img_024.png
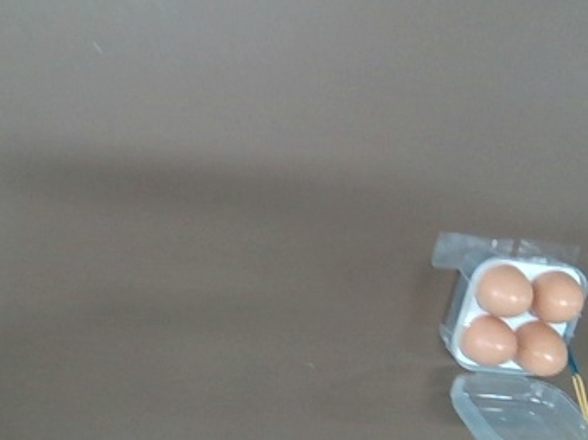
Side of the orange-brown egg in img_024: right.
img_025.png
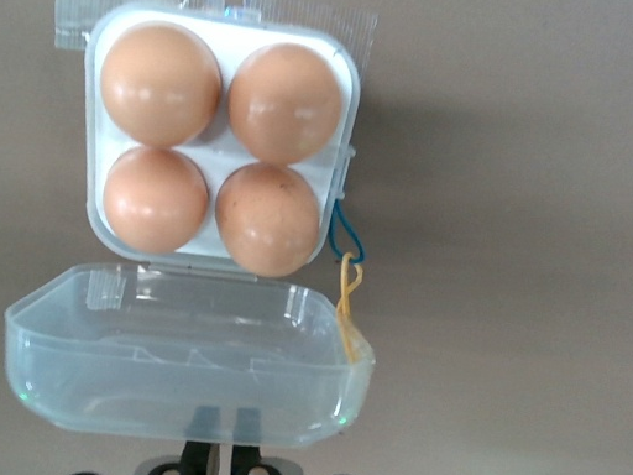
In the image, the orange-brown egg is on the left.
